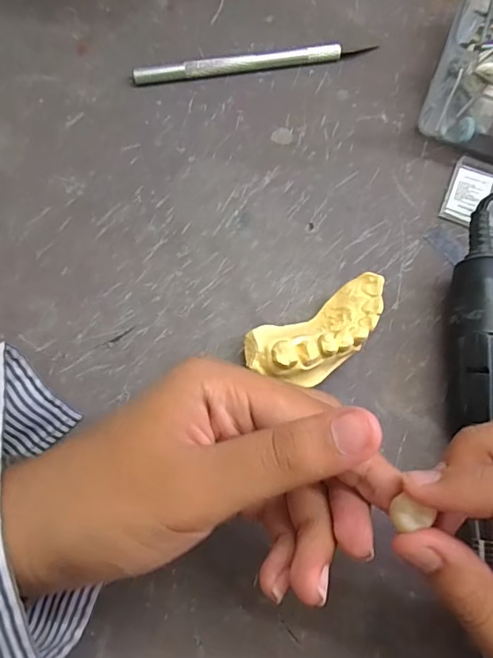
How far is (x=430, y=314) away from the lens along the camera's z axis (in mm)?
238

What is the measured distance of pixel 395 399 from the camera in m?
0.228

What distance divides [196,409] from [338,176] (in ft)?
0.536

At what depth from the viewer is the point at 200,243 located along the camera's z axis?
245 millimetres

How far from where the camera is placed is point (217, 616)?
0.204 meters

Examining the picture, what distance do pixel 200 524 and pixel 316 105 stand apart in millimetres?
229

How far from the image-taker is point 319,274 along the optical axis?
24.2 centimetres

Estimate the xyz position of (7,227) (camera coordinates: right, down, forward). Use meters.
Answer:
(-0.122, -0.052, 0.245)

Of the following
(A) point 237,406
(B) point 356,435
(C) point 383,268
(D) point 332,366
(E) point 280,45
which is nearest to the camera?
(B) point 356,435

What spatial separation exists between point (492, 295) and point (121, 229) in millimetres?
180

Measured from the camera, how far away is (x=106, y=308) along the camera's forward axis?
0.775ft

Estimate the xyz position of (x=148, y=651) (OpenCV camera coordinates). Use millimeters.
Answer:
(-41, 135, 200)

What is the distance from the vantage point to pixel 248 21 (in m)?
0.280

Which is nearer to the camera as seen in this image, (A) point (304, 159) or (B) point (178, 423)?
(B) point (178, 423)

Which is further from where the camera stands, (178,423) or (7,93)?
(7,93)

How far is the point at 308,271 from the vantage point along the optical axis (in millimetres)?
243

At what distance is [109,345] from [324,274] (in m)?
0.112

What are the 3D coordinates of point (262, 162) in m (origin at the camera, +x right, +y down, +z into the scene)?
(0.008, -0.089, 0.257)

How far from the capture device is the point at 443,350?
0.762 feet

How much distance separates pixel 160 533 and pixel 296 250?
15.8 centimetres

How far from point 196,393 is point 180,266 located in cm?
10.7

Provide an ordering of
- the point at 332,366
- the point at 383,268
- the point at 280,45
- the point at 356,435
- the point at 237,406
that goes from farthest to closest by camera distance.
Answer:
the point at 280,45 → the point at 383,268 → the point at 332,366 → the point at 237,406 → the point at 356,435

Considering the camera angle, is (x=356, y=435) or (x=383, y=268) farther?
(x=383, y=268)
